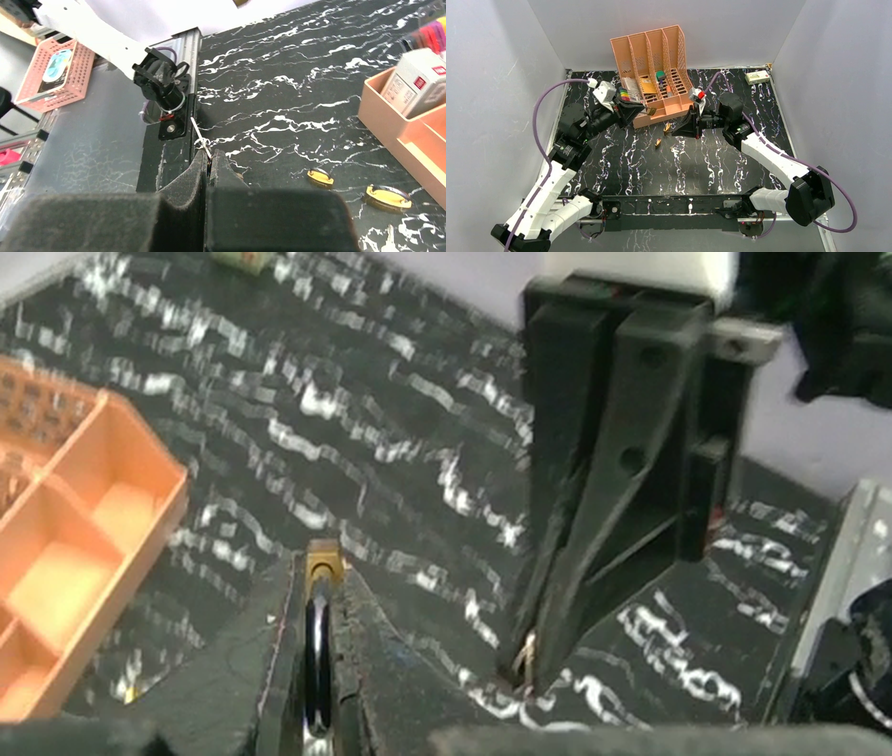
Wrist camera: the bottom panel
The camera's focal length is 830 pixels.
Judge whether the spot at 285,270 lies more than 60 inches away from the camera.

no

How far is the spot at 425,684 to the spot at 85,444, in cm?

~49.8 centimeters

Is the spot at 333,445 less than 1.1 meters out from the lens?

yes

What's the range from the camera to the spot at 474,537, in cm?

~66.1 centimeters

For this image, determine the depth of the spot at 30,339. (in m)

~0.679 meters

